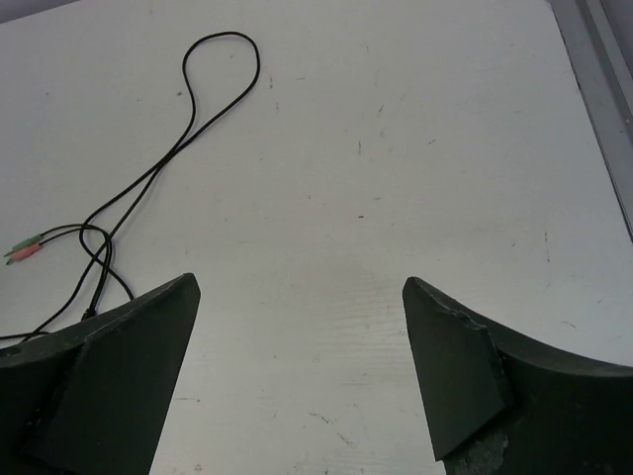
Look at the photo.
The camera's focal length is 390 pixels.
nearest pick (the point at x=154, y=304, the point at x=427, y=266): The point at x=154, y=304.
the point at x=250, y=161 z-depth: 0.381 meters.
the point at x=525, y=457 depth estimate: 0.070 meters.
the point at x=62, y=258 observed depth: 0.400 meters.
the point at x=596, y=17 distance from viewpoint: 0.352 meters.
